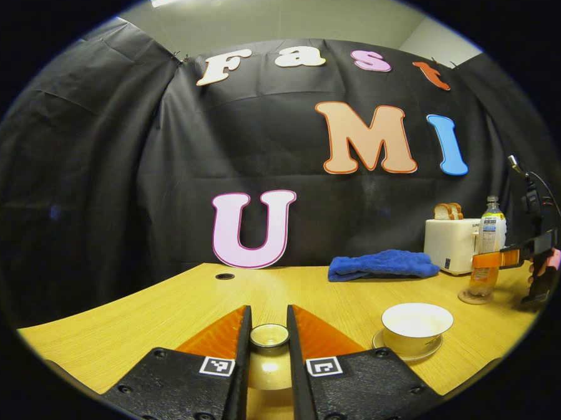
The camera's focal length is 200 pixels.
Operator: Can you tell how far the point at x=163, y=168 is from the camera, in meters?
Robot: 0.607 m or so.
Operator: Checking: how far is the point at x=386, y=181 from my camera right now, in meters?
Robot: Roughly 0.619 m.
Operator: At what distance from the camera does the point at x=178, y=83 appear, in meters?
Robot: I'd say 0.680 m.
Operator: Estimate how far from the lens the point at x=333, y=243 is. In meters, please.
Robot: 0.649 m from the camera.
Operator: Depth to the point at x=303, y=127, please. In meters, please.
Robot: 0.668 m.
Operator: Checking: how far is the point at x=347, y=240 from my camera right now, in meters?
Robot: Depth: 0.642 m.
